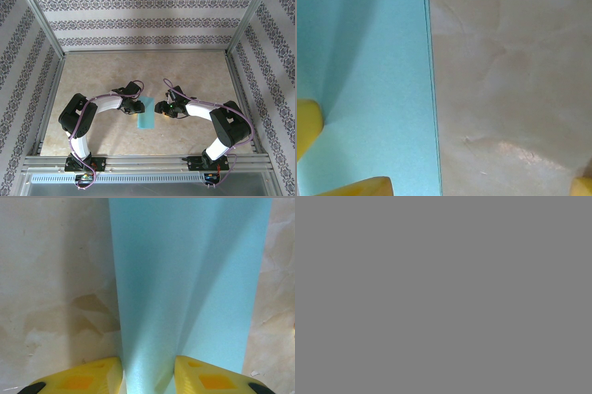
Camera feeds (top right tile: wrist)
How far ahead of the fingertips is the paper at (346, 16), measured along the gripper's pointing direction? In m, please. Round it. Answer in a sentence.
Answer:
Ignoring sideways offset, the paper at (346, 16) is ahead of the fingertips along the approach axis by 0.06 metres.
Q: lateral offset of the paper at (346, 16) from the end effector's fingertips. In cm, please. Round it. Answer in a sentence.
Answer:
Compared with the fingertips, the paper at (346, 16) sits off to the side by 6 centimetres to the left.
